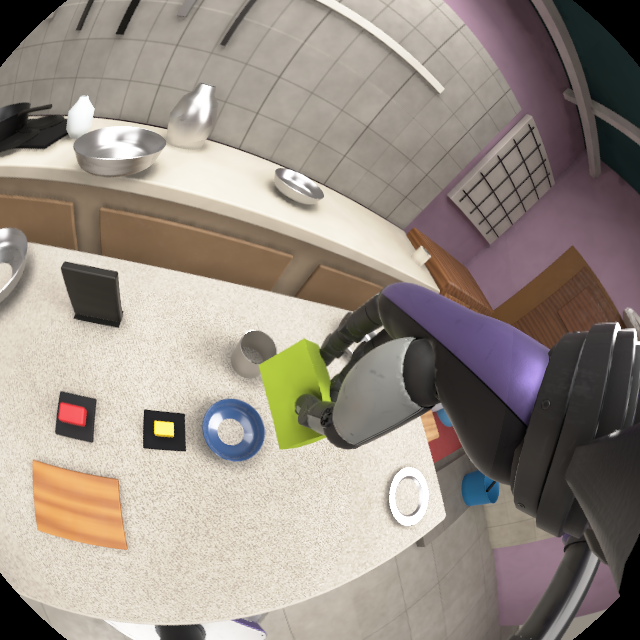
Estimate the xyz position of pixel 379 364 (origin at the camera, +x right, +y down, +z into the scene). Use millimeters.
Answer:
(33, 25, 131)

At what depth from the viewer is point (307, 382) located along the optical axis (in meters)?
0.282

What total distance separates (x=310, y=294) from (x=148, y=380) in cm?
87.7

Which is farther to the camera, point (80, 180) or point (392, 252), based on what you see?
point (392, 252)

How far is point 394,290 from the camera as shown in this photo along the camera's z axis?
18.4 cm

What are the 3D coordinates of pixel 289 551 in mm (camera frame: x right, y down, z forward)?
(-73, 552, 399)

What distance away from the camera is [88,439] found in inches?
11.92

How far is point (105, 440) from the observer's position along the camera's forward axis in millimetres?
334

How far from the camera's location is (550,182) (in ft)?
5.392

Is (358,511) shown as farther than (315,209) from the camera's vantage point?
No

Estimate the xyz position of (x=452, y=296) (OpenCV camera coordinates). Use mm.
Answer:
(866, -154, 1443)

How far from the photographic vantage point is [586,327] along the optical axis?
133.8cm

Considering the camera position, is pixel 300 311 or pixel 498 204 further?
pixel 498 204

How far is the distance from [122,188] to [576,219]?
3.751m

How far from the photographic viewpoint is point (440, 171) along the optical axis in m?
1.297

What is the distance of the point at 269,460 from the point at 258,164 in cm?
121.1

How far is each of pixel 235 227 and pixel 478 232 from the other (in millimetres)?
2799

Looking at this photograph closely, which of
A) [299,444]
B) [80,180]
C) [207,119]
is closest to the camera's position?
[299,444]

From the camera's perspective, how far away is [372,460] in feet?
2.240

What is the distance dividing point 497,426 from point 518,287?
3128mm

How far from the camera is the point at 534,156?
4.594 feet

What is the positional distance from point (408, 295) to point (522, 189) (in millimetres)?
3034

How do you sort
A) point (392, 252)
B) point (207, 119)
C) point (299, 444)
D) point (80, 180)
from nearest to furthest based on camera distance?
point (299, 444), point (80, 180), point (207, 119), point (392, 252)
